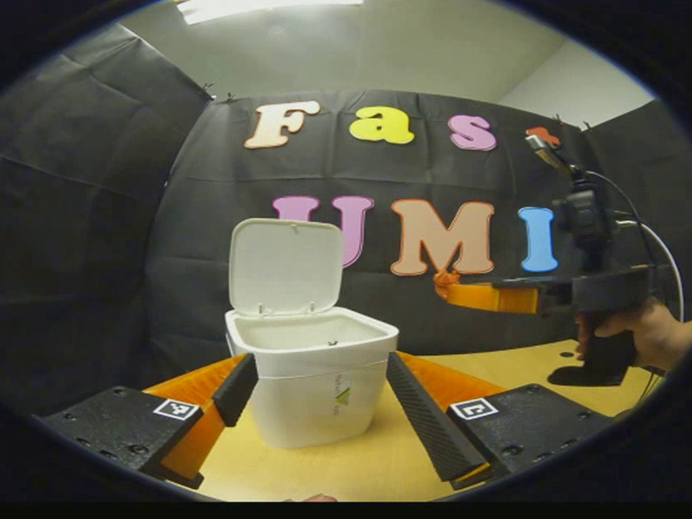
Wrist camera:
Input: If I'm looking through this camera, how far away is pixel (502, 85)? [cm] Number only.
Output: 132.5
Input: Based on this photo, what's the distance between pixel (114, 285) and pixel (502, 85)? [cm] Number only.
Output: 265.8
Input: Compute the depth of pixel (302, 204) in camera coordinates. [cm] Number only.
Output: 81.0
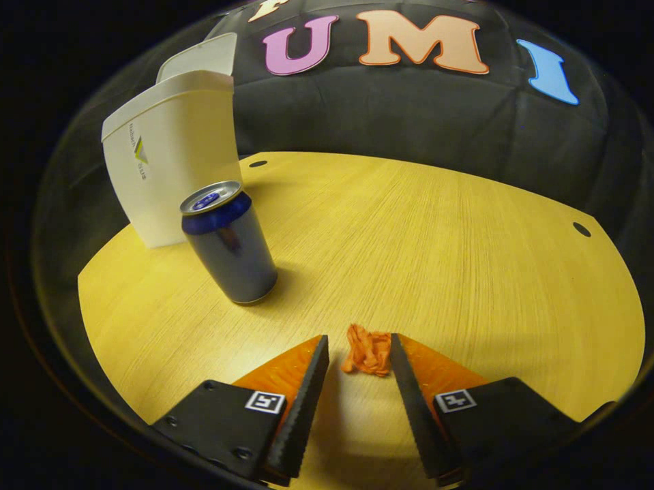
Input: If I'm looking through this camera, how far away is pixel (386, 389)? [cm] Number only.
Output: 11.9
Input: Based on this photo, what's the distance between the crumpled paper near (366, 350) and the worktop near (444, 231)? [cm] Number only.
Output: 20.6
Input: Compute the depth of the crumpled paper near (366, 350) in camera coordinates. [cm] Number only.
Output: 13.8
